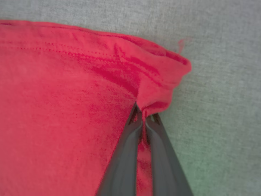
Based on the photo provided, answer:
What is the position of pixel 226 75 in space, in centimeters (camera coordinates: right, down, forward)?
(7.7, -1.8, 9.9)

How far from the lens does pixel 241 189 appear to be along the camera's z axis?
98 mm

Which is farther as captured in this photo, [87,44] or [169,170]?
[87,44]

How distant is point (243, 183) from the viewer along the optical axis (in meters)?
0.098

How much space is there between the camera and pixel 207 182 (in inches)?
3.97

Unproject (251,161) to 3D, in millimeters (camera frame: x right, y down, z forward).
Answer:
(96, 51, 95)

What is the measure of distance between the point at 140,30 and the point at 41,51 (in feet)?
0.277

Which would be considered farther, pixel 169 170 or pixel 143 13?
pixel 143 13

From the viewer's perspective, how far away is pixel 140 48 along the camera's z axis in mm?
100

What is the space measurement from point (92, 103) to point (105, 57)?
3.8 centimetres

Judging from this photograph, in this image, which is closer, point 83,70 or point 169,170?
point 169,170

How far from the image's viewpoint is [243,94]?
9.7 centimetres

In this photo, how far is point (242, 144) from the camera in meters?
0.095

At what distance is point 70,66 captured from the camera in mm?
112

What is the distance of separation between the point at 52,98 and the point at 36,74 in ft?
0.084

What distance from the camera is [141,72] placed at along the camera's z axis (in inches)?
4.02

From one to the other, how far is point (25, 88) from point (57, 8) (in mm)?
73

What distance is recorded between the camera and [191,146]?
0.102 metres

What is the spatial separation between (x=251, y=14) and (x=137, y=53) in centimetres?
10.1

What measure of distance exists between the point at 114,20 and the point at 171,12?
0.155 feet

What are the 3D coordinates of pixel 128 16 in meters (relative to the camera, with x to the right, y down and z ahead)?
(-0.001, -0.067, 0.109)
